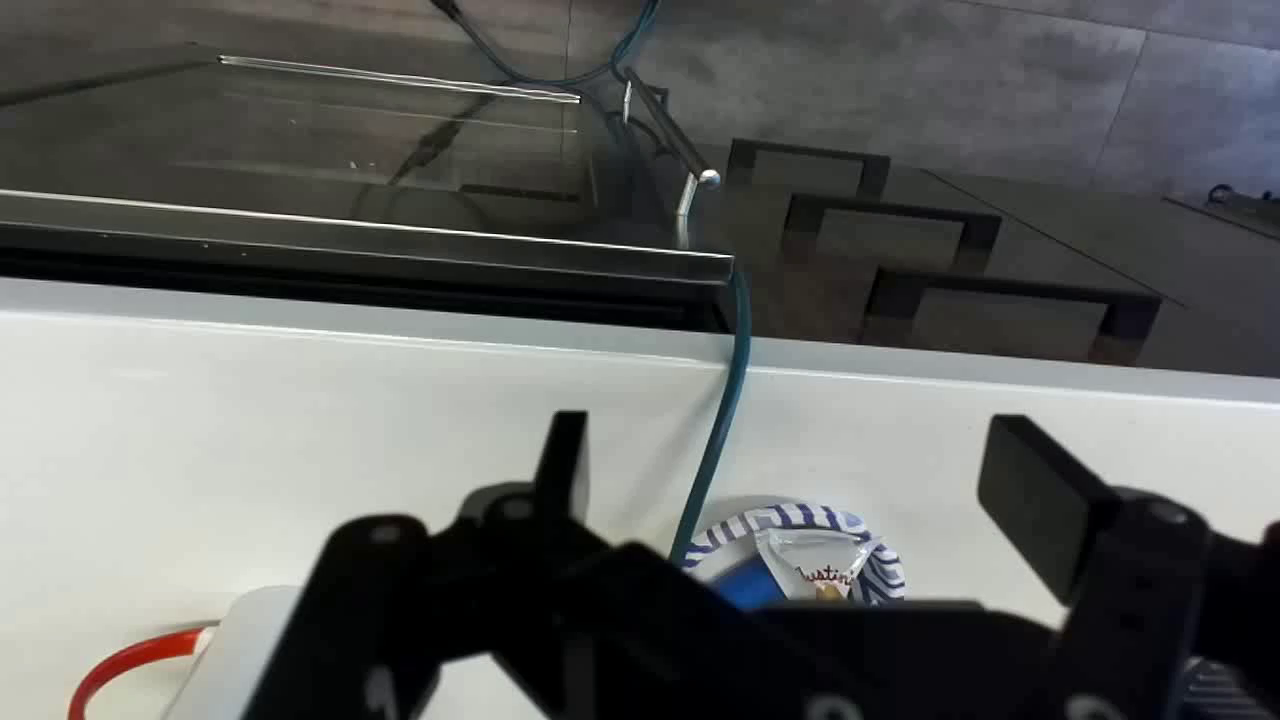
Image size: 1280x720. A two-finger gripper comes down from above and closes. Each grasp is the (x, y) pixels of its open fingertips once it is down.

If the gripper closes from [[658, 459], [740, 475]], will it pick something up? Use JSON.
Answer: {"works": true}

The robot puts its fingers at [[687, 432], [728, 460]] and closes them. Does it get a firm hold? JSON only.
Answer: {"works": true}

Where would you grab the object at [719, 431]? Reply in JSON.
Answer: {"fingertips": [[677, 454], [726, 466]]}

